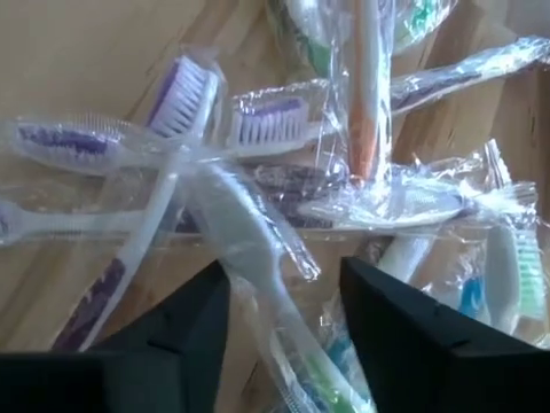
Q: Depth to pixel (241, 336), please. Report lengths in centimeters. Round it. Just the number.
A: 12
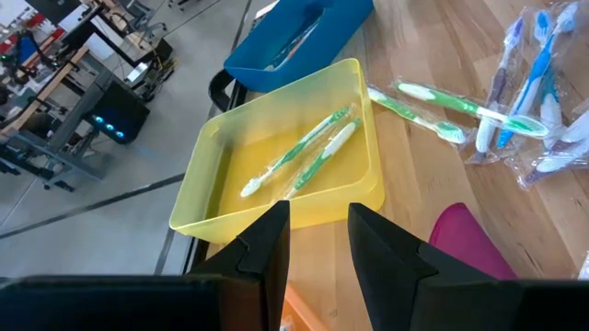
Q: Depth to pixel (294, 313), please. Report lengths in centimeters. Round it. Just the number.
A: 27
